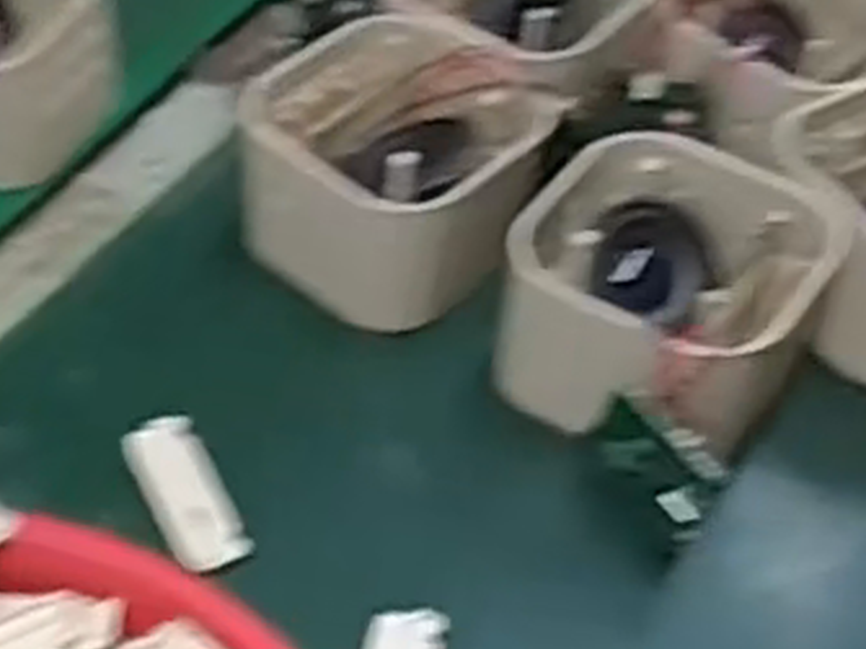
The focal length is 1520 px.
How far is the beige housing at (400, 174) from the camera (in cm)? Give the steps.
Opposite edges: (449, 25), (309, 303)
Real span: about 11.1 cm
Span in the image = sqrt((449 - 309)^2 + (303 - 25)^2) = 311 px
Depth = focal length * real span / span in the image = 1520 * 11.1 / 311 = 54.3 cm
